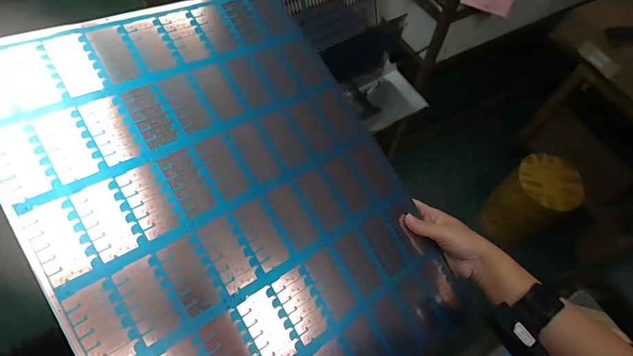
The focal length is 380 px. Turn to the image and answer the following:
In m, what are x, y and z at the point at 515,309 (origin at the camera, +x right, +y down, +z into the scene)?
(0.239, 0.157, 0.455)

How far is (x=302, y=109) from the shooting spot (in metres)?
0.496

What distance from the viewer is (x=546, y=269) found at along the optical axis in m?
1.576

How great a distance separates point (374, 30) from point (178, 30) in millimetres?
992

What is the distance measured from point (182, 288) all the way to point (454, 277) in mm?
338

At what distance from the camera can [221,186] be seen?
425 millimetres

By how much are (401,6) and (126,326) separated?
1084 millimetres

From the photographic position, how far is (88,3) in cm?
226.7

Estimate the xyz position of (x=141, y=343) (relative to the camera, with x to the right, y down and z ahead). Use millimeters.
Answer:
(-164, 155, 355)

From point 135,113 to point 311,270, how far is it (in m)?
1.282

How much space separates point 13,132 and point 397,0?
3.397 feet

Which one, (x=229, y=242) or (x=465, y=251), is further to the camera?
(x=465, y=251)

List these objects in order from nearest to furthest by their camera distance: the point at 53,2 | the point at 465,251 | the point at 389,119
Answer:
the point at 465,251, the point at 389,119, the point at 53,2

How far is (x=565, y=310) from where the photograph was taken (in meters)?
0.439

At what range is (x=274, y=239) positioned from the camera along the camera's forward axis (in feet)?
1.405

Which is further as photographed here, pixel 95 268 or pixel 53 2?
pixel 53 2

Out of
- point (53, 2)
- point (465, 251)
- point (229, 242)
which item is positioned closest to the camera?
point (229, 242)

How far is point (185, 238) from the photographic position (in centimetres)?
39.5

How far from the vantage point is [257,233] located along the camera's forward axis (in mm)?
424

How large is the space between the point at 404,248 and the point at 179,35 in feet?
5.366

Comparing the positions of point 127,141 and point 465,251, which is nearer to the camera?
point 465,251

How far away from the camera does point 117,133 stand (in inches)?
55.66

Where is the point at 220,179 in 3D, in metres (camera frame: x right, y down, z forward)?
(-0.108, 0.002, 0.428)
